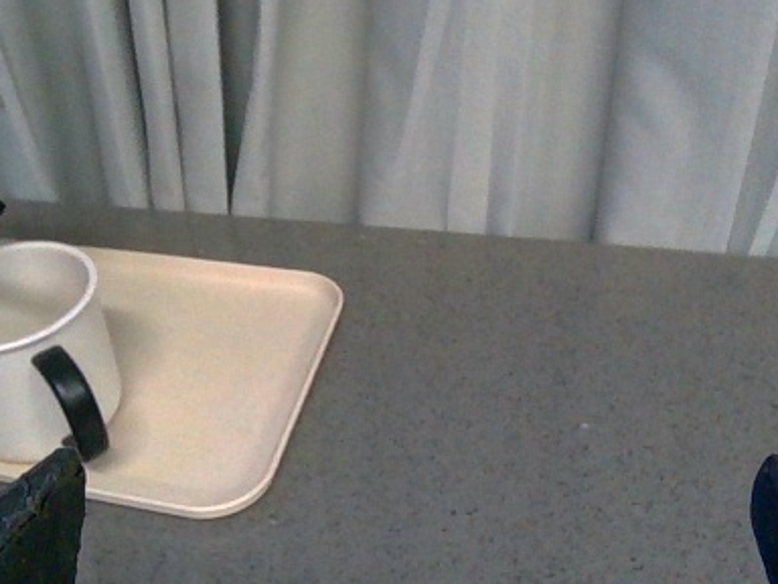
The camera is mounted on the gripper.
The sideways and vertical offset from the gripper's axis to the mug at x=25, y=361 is 17 cm to the left and 16 cm down.
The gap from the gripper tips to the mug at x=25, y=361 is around 34 cm.
